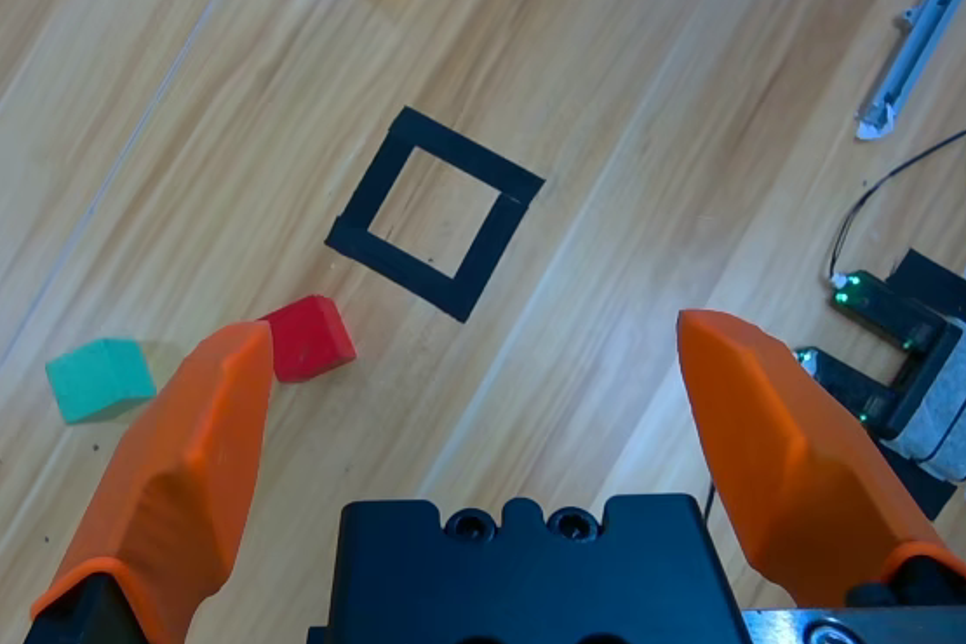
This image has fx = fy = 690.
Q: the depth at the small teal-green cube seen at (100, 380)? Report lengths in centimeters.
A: 40.3cm from the camera.
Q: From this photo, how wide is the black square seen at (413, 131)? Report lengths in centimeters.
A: roughly 10.1cm
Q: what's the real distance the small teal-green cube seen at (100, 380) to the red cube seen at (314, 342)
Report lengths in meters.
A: About 0.133m.
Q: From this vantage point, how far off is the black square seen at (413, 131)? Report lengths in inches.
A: 17.2in from the camera.
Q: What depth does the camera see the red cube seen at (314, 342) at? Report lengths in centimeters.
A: It's about 38.9cm away.
